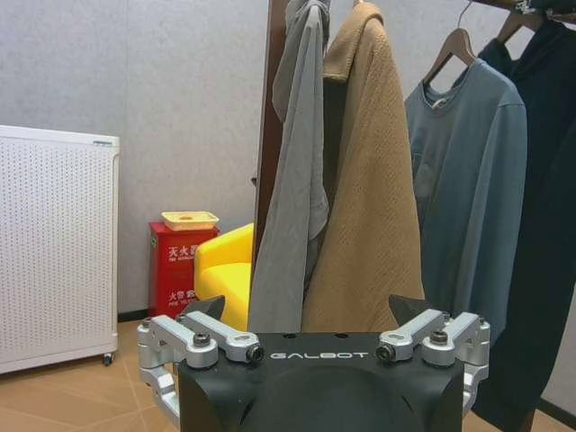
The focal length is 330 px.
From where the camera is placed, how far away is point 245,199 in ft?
6.085

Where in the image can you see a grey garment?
(292,180)
